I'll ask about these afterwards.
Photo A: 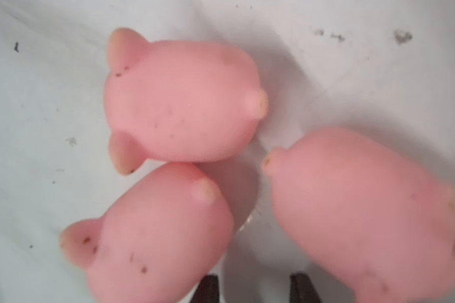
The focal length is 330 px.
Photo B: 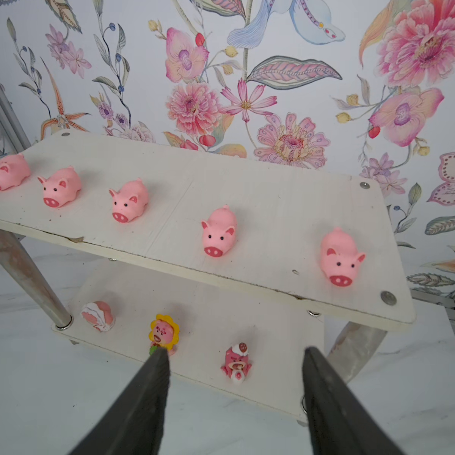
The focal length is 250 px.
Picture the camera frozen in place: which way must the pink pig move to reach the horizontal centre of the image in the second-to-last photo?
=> Right
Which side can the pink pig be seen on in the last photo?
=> Right
